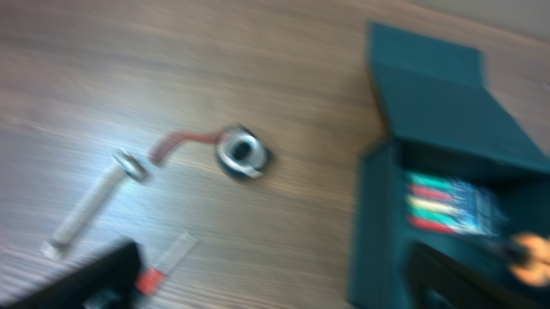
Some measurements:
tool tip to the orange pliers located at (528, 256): 24.5 cm
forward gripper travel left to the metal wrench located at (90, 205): 18.0 cm
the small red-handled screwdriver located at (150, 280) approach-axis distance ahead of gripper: 12.9 cm
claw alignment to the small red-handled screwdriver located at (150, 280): left: 12.8 cm, down: 16.9 cm
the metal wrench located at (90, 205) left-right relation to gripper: left
